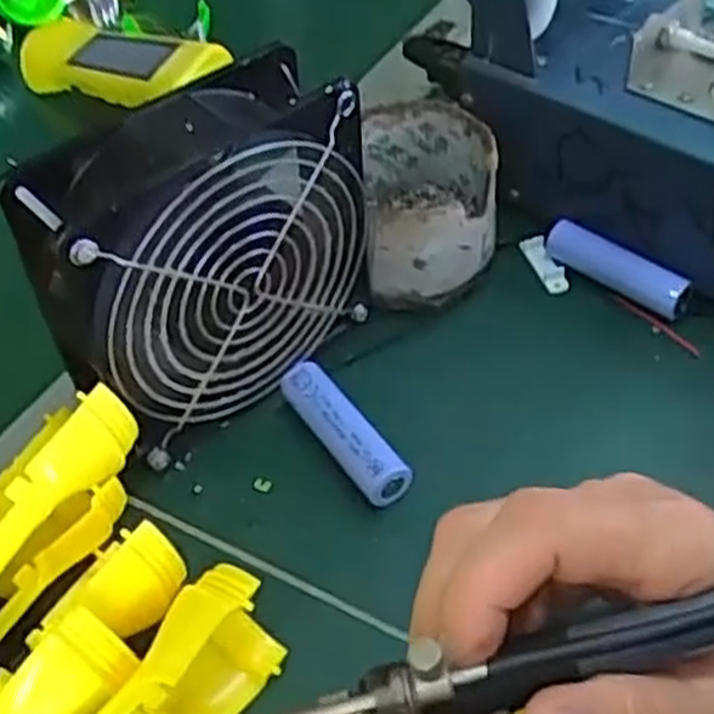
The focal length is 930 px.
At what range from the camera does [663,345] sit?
38.9cm

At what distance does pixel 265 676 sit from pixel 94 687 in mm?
58

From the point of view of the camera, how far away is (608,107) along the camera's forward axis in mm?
381

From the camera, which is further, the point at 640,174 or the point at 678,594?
the point at 640,174

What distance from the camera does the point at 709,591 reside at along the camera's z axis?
226 mm

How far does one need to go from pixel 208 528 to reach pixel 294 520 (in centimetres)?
3.1

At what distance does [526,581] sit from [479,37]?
0.902 ft

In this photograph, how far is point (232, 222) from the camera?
0.31 metres

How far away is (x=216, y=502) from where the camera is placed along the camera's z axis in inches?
13.77

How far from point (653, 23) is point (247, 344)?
0.22m

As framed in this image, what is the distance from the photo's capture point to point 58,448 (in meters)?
0.30

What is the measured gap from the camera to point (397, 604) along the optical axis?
0.32 metres

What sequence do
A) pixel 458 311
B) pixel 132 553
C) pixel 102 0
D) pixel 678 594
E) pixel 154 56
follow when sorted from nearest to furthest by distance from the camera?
pixel 678 594 < pixel 132 553 < pixel 458 311 < pixel 154 56 < pixel 102 0

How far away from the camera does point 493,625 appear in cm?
21.4

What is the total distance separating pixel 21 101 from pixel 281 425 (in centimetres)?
33.9

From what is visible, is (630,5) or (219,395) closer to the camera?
(219,395)

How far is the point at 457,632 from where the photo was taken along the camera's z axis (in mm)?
216

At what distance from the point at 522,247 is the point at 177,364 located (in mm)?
178

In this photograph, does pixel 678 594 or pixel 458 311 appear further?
pixel 458 311

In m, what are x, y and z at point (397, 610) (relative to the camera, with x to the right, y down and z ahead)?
(0.014, 0.086, 0.318)

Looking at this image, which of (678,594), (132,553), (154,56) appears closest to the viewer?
(678,594)

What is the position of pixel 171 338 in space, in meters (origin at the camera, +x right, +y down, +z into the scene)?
(-0.063, -0.006, 0.322)

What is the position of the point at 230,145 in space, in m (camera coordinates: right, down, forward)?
(-0.041, -0.068, 0.301)
